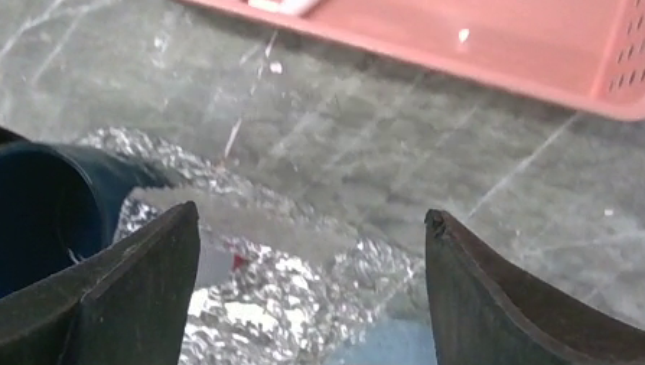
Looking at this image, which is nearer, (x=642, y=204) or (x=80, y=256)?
(x=642, y=204)

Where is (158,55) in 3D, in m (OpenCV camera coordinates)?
(-0.102, -0.079, 0.386)

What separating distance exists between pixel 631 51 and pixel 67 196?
1.073ft

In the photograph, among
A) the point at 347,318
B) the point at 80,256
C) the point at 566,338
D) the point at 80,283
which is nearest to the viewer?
the point at 566,338

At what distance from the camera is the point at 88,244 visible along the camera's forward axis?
1.273 ft

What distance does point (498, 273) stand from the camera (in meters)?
0.102

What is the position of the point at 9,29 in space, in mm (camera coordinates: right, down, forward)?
(-207, -101, 409)

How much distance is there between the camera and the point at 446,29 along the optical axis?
34.5 cm

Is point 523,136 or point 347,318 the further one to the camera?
point 347,318

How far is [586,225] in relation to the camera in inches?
13.24

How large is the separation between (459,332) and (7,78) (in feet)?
1.287

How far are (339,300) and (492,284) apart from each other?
27.4 centimetres

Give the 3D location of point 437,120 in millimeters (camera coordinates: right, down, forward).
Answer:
(65, -35, 351)

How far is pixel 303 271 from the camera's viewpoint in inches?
14.48

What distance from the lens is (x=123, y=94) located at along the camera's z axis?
392 mm

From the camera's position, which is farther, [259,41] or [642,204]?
[259,41]

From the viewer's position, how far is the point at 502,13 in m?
0.339

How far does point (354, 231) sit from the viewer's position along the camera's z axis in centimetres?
36.3

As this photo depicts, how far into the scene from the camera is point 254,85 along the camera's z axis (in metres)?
0.374

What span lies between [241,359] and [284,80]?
16.8 cm

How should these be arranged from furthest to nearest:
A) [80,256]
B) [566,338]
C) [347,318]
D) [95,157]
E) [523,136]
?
[80,256] → [347,318] → [523,136] → [95,157] → [566,338]

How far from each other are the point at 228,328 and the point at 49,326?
30.8 cm

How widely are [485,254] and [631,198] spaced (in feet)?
0.855
